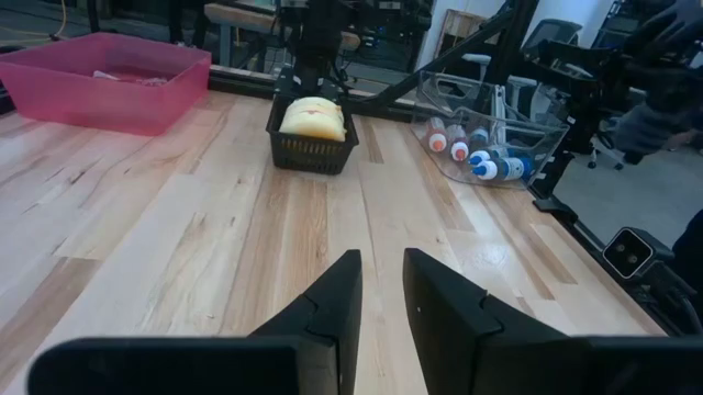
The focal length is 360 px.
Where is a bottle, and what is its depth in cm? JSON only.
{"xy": [503, 169], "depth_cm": 53.6}
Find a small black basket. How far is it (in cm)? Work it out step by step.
Pixel: (305, 154)
Opposite edges: (267, 129), (353, 147)
Span in the image = sqrt((353 - 267)**2 + (147 - 129)**2) = 88 px
True span ~ 10.5 cm
Depth = focal length * true span / span in the image = 360 * 10.5 / 88 = 43.0 cm
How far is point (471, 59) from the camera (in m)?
0.69
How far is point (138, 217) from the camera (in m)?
0.33
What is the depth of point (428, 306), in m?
0.08
